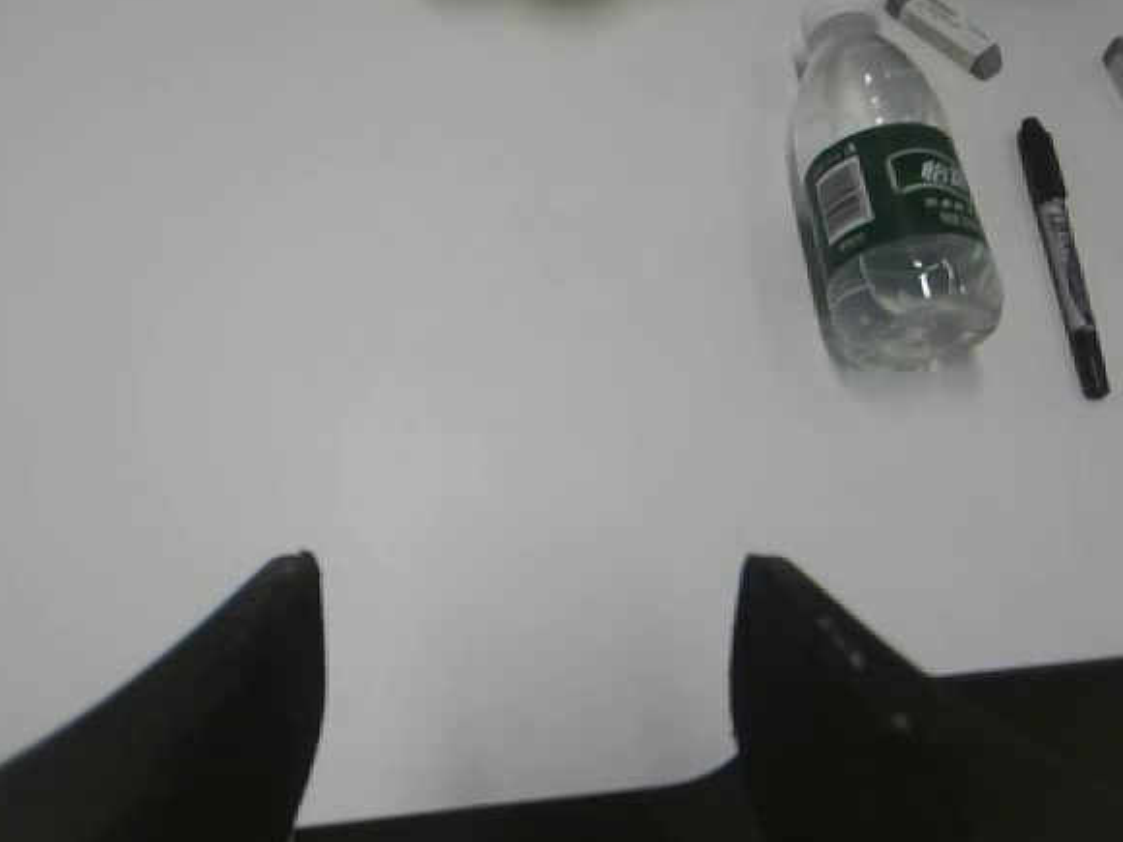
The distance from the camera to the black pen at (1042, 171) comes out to 16.5 inches.
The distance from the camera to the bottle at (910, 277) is 13.5 inches.
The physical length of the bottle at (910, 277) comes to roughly 6.4 inches.
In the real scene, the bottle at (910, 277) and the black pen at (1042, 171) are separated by 5.0 inches, point to point.
